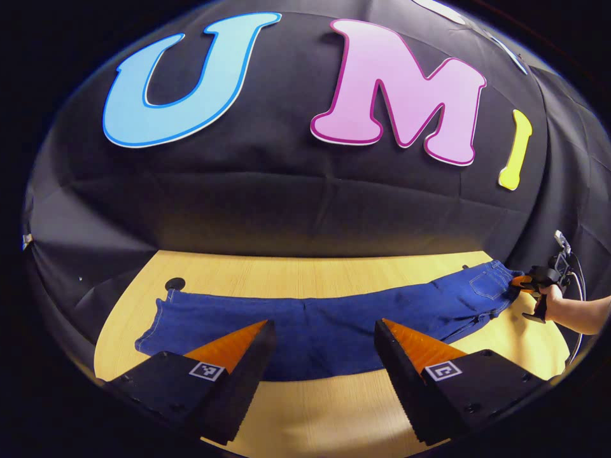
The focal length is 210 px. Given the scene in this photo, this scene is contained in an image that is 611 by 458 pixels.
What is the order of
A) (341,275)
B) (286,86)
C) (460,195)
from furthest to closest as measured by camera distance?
(341,275) > (460,195) > (286,86)

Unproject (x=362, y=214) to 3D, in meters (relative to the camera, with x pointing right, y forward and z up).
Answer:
(0.105, 0.364, 0.032)

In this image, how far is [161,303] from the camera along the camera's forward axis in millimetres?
328

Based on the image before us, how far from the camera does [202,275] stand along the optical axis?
426mm

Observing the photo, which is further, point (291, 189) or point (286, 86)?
point (291, 189)

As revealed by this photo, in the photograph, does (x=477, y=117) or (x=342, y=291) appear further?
(x=342, y=291)

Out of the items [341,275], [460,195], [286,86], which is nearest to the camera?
[286,86]

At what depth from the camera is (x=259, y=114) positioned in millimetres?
233

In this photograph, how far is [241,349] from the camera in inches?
3.82

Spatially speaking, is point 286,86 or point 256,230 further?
point 256,230

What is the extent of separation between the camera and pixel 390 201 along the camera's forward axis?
1.115ft

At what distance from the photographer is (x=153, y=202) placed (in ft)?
1.11

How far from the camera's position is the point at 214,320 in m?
0.32

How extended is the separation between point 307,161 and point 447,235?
390 mm

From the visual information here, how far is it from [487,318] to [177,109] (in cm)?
75.6

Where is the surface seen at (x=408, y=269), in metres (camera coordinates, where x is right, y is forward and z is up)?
(0.260, 0.462, -0.117)

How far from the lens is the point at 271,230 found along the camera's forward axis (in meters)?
0.40

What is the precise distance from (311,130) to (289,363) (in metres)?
0.39

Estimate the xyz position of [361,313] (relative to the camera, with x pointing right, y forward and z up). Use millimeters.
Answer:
(104, 347, -183)

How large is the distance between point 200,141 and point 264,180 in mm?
128

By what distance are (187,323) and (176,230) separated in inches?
9.27

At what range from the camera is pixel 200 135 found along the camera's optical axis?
24.6cm

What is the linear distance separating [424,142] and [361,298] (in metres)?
0.35
